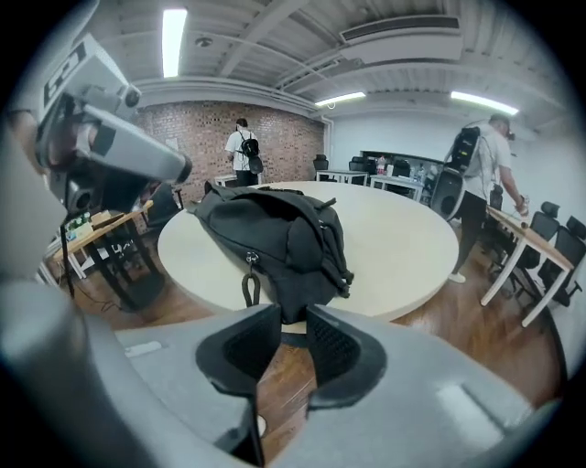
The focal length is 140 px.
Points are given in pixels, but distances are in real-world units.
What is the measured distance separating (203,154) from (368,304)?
3.294 m

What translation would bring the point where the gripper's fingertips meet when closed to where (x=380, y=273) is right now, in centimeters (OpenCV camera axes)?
(11.8, -0.6, 5.5)

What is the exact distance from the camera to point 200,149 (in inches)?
84.07

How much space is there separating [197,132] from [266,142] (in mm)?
1625

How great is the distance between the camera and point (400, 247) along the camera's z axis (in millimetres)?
210

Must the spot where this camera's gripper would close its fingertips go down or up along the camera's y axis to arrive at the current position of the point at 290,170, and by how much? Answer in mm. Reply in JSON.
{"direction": "up", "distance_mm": 2021}

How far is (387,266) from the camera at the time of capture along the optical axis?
0.172 metres

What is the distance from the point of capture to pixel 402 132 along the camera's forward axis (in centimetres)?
258.7

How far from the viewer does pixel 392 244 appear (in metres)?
0.220

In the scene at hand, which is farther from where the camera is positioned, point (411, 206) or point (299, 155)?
point (299, 155)

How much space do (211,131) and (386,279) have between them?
11.215 feet

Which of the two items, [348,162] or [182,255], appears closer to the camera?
[182,255]

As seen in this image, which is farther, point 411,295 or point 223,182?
point 223,182

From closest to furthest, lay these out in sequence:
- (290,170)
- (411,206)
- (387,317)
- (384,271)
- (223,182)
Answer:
(387,317), (384,271), (411,206), (223,182), (290,170)

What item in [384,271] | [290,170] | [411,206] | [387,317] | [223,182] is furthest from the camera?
[290,170]

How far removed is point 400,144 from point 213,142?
4541 mm

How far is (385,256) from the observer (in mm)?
192

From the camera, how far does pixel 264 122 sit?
8.977 ft

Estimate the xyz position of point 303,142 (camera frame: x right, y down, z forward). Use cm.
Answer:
(25.6, -292.2, 375.3)

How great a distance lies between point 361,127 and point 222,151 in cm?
386.3

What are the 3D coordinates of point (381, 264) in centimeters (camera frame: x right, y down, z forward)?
(12.2, 3.9, 17.7)

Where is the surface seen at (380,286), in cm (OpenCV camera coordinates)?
(10.0, 5.8, 14.3)

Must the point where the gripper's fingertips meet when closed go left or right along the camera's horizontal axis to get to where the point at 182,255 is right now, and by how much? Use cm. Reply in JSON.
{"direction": "left", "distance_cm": 18.5}

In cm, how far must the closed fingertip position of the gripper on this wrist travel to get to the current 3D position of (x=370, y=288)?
10.1

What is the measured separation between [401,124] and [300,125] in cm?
281.1

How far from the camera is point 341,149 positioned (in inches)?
156.50

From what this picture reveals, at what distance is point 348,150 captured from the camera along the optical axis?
12.656 feet
